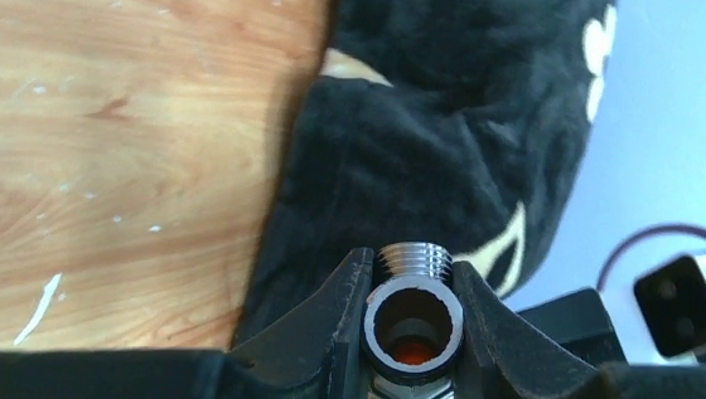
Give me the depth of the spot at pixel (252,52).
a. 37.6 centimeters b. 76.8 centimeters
a.
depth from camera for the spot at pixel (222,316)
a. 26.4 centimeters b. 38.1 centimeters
b.
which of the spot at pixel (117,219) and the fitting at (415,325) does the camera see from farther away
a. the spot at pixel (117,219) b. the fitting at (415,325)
a.
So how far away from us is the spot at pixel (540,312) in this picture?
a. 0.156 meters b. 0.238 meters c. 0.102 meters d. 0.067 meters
b.
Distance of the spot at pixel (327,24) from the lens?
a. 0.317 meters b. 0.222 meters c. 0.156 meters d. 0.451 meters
d.
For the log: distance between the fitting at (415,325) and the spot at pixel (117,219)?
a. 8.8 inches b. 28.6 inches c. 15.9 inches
a.
